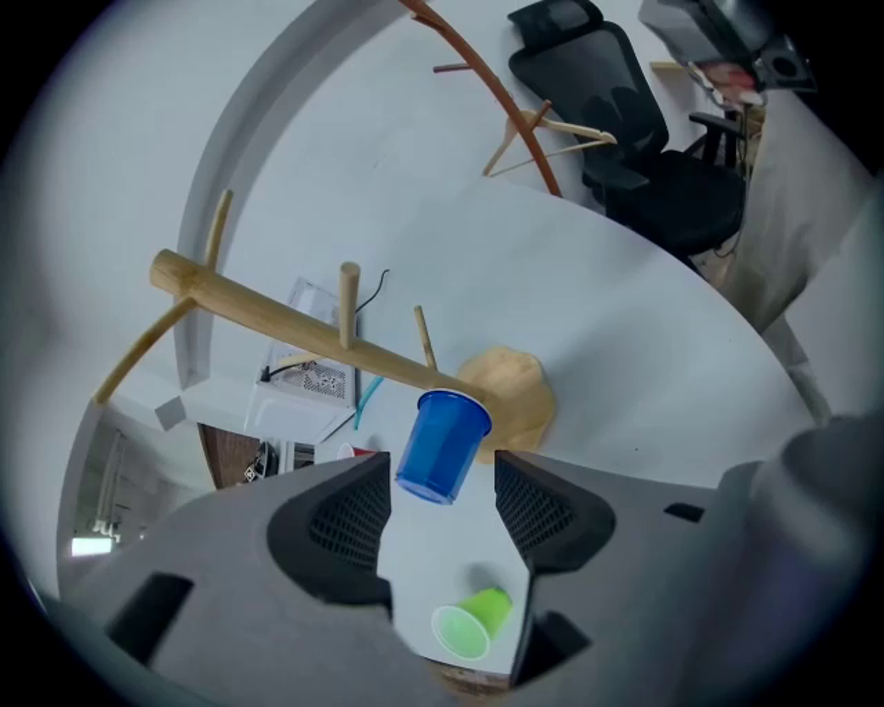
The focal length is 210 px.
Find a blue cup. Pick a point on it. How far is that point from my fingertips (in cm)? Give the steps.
Where the fingertips would meet: at (456, 447), depth ≈ 11.0 cm
Blue cup: at (444, 446), depth ≈ 14.4 cm
Ahead = object depth − fingertip depth = 14.4 − 11.0 = 3.4 cm
Right of the fingertips ≈ -0.7 cm
Down from the fingertips ≈ 1.6 cm
Total distance = √(ahead² + right² + down²) = √(3.4² + (-0.7)² + 1.6²) = 3.8 cm
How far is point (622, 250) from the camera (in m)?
0.213
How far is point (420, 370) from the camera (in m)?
0.173
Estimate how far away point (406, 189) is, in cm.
63.0
